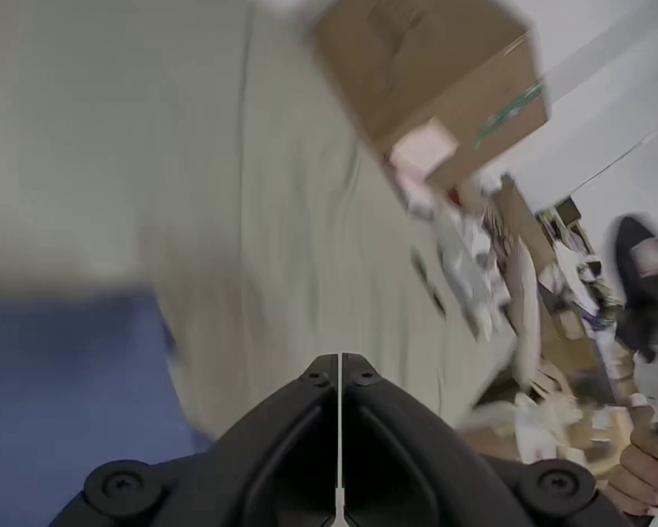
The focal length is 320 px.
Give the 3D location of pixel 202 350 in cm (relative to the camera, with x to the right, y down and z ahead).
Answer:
(-11.2, 7.9, 26.1)

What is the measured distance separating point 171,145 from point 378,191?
1.687 feet

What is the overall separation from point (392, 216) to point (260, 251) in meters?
0.430

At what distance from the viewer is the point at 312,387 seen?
0.296 ft

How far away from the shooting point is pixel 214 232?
331 mm

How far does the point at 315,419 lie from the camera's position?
0.262 ft

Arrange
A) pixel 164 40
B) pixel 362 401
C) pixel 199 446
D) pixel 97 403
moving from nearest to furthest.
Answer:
pixel 362 401 → pixel 97 403 → pixel 199 446 → pixel 164 40

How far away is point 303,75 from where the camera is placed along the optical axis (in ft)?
2.622

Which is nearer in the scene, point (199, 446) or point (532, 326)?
point (199, 446)

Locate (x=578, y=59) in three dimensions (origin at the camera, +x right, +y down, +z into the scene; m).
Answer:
(1.638, -1.279, 1.315)

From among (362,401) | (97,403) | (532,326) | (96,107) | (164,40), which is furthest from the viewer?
(532,326)

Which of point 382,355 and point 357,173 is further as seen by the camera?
point 357,173

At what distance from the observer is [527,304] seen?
98.8 centimetres

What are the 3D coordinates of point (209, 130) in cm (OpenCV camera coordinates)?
(-16.9, -18.3, 39.5)

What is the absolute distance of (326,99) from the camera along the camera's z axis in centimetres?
82.8

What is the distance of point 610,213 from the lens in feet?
6.786

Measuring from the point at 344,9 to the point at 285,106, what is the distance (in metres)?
0.573

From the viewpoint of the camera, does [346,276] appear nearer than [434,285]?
Yes

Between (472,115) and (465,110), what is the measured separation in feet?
0.155

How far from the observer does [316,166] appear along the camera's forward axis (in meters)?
0.574

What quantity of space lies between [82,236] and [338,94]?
81.2 centimetres

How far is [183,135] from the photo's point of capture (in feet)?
1.162

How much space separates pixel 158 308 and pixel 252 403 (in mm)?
119
